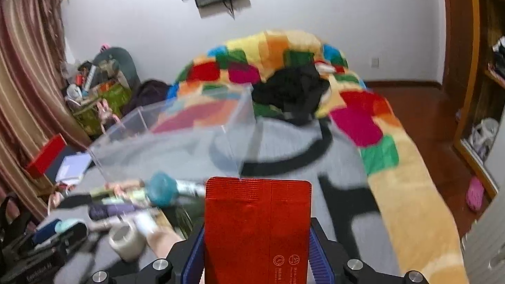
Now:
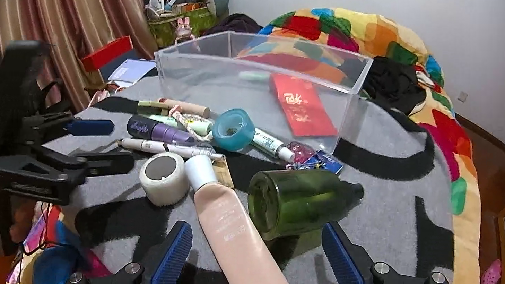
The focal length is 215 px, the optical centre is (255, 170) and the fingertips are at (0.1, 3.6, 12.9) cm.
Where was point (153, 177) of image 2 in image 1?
[118, 241]
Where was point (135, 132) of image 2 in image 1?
[96, 217]
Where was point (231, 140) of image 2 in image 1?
[162, 198]
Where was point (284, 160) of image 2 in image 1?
[202, 196]
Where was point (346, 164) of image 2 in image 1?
[252, 178]
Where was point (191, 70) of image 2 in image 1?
[119, 153]
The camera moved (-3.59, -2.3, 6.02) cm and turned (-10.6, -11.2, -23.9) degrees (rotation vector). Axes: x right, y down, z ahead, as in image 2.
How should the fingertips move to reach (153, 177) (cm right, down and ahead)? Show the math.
Match in image 1: (118, 241)
Lens distortion: too large to triangulate
Depth by eye ≈ 15.4 cm
Right of the camera ≈ -8.0 cm
Down from the camera ≈ 0.6 cm
From the fingertips = (right, down, depth) − fingertips = (-8.0, 0.6, 15.4) − (0.1, 3.6, 12.9) = (-8.1, -3.0, 2.5) cm
Between the fingers? no
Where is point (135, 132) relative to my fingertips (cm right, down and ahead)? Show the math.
Match in image 1: (96, 217)
Lens distortion: too large to triangulate
Depth by eye ≈ 20.3 cm
Right of the camera ≈ -12.9 cm
Down from the camera ≈ -4.1 cm
From the fingertips = (right, down, depth) − fingertips = (-12.9, -4.1, 20.3) − (0.1, 3.6, 12.9) = (-13.0, -7.7, 7.4) cm
Between the fingers? no
